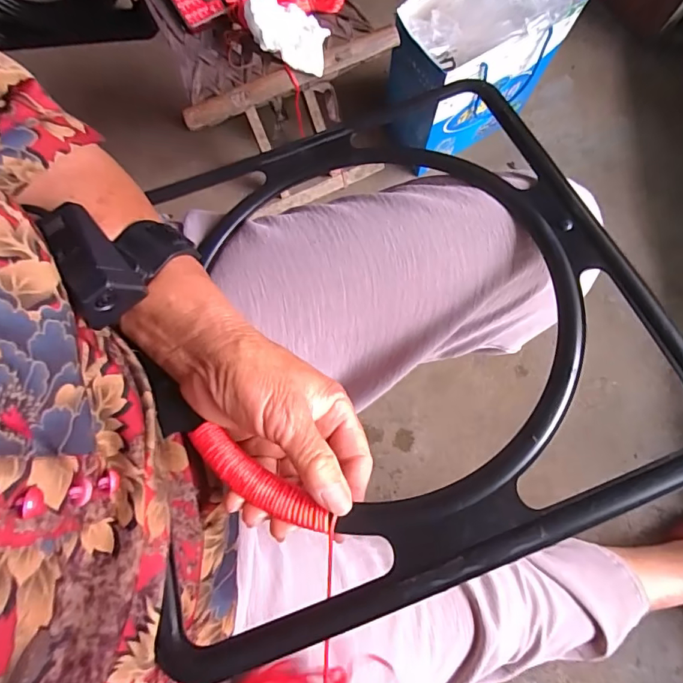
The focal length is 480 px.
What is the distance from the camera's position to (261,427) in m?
0.27

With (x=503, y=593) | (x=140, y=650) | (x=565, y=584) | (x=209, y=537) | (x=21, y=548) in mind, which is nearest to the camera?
(x=21, y=548)

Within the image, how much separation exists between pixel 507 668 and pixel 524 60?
2.524 feet

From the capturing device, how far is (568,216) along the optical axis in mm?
305

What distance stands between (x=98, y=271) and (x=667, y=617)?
896 mm

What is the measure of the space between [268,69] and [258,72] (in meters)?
0.01

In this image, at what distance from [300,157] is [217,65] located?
302mm

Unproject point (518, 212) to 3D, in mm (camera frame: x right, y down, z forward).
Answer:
(124, -91, 317)

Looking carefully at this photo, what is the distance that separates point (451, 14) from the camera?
0.60m

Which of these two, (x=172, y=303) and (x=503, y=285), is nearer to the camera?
(x=172, y=303)

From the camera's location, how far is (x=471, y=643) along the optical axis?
0.47 m

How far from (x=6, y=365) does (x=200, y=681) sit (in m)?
0.17

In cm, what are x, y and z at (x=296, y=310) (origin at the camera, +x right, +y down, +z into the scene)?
(-3.0, -2.4, 33.2)

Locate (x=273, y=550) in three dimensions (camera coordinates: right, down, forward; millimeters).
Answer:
(-53, 166, 412)

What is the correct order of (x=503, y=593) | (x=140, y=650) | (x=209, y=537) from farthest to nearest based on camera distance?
(x=503, y=593) → (x=209, y=537) → (x=140, y=650)

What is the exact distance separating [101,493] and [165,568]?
0.05 meters

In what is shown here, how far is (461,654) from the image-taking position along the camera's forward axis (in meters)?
0.47

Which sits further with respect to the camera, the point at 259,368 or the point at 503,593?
the point at 503,593

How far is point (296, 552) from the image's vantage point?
0.42 meters

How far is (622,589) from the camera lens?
23.04 inches

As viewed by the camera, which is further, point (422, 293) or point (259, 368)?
point (422, 293)

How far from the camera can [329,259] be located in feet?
1.06

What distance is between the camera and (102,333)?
28.0 centimetres
